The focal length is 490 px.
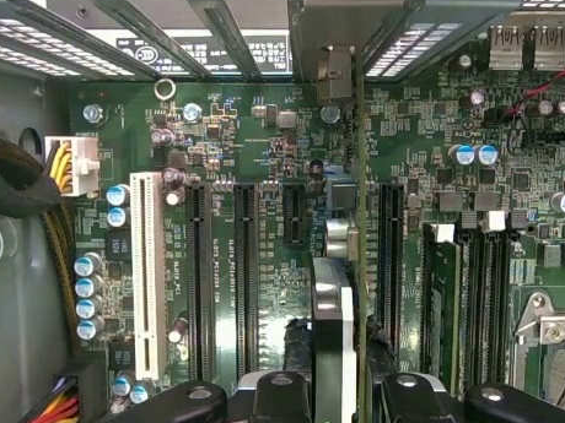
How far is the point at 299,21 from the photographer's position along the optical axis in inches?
4.33

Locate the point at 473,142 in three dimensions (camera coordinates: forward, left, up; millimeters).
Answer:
(202, -82, 30)

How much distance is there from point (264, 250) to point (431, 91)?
99 millimetres

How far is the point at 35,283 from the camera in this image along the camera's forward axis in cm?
19.7

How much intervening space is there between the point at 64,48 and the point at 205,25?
0.172 feet

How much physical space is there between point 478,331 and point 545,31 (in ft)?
0.420

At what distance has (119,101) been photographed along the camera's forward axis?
0.206 metres

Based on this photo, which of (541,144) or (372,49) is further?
(541,144)

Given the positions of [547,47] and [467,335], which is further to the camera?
[467,335]

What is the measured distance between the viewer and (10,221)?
0.173m

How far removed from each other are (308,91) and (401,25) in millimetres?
94

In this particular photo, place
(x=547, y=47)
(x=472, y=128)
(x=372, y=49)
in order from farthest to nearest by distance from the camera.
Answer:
(x=472, y=128) > (x=547, y=47) > (x=372, y=49)

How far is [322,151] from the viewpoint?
20.5cm

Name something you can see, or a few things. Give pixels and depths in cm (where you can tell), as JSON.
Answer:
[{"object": "gpu", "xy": [337, 323]}, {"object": "motherboard", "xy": [251, 140], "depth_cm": 20.6}]

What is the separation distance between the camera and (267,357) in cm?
21.6

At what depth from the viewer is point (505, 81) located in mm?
196

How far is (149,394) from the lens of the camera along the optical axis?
0.707 ft

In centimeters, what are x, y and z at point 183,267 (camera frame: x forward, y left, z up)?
(21.2, 4.2, -2.4)
